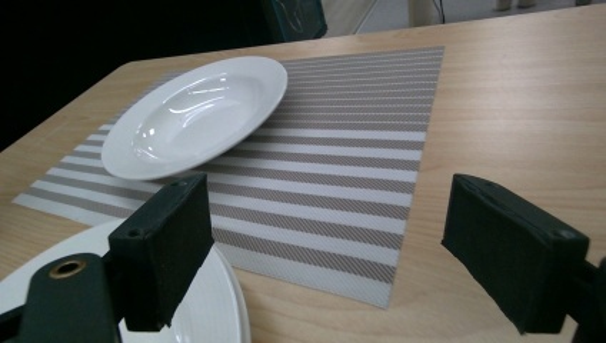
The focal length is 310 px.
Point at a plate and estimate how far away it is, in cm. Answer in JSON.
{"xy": [196, 116], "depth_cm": 38.2}
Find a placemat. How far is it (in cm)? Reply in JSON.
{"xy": [312, 183], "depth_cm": 25.4}
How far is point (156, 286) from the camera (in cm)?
6.6
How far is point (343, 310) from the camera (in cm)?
17.7
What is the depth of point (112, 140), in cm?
33.5
